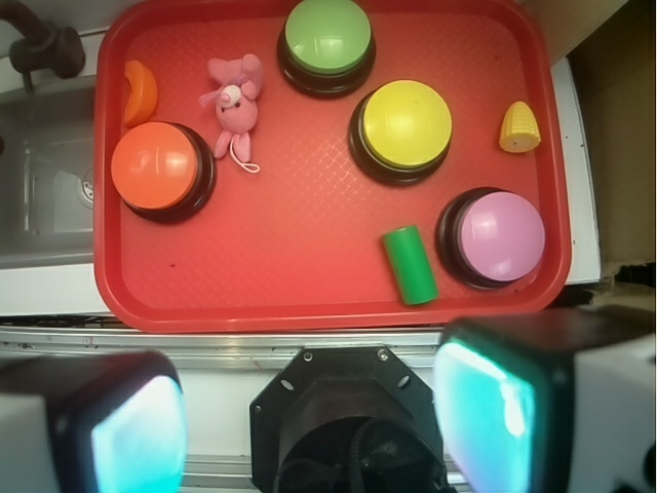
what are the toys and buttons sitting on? They're on a red plastic tray with raised edges.
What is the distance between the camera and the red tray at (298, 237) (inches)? 11.6 in
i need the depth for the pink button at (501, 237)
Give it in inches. 10.6 in
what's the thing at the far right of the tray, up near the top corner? It's a small yellow toy that looks like a piece of corn.
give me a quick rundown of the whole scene A wrist or gripper camera is looking down at a tray holding four round push buttons, a pink plush toy, a green cylinder and a couple of small toy food pieces. There's a sink with a dark faucet off to the left. Parts of the gripper, with glowing blue-green pads, show along the bottom.
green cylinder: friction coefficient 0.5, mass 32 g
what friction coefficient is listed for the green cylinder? 0.5
